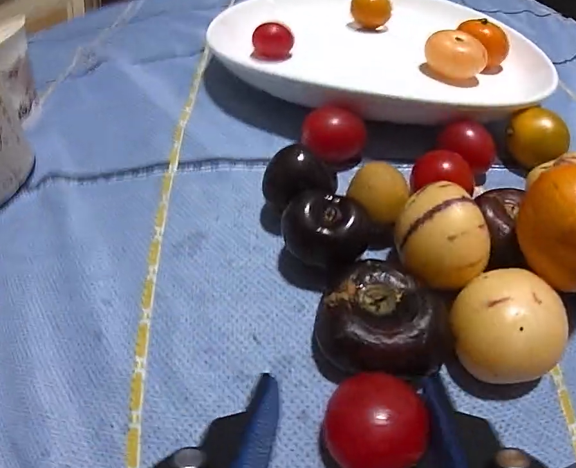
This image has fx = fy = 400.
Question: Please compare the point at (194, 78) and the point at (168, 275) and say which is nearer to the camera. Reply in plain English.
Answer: That's the point at (168, 275).

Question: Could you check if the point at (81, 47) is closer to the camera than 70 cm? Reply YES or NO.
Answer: YES.

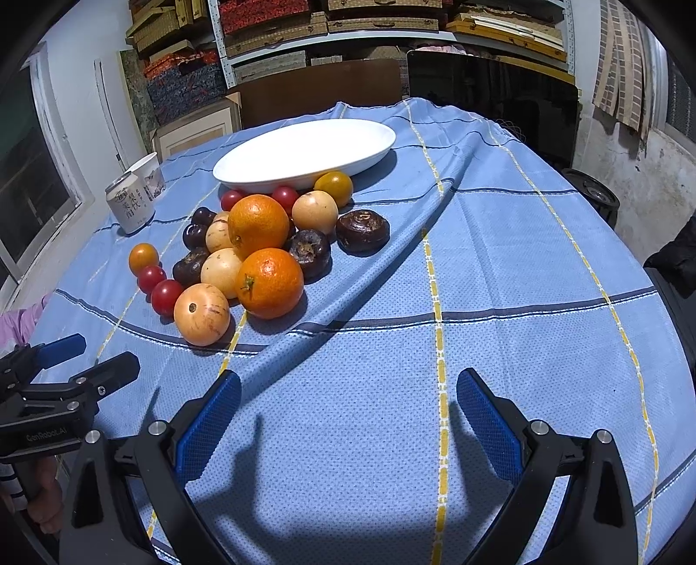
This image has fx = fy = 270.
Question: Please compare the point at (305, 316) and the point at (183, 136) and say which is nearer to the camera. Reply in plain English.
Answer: That's the point at (305, 316).

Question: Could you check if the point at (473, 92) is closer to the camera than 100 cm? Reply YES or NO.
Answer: NO.

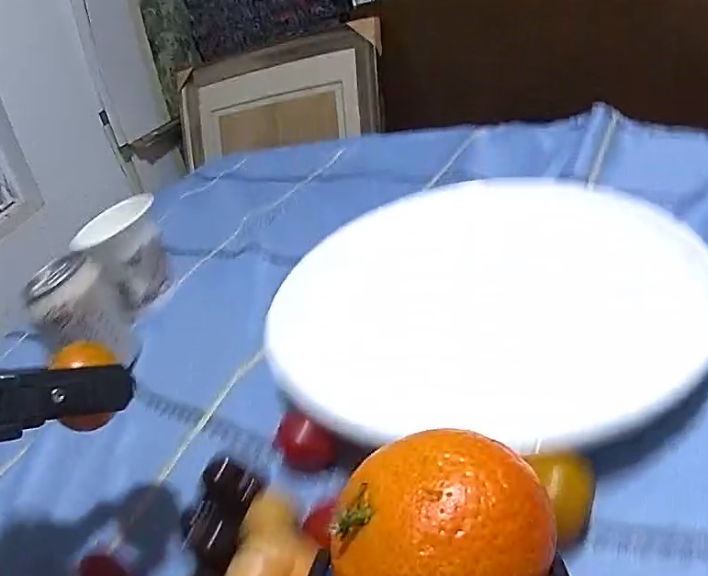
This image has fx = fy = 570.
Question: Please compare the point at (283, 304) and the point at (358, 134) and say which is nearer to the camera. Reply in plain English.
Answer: That's the point at (283, 304).

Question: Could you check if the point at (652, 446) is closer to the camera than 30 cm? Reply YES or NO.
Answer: YES.

